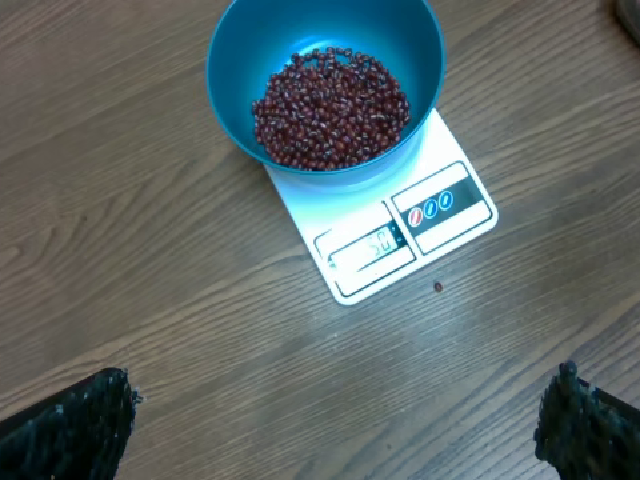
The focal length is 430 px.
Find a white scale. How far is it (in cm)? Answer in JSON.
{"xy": [386, 215], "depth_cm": 35.9}
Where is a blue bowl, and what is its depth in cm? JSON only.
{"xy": [270, 28], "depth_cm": 35.0}
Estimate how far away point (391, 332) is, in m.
0.360
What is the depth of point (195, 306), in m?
0.378
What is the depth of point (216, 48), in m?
0.313
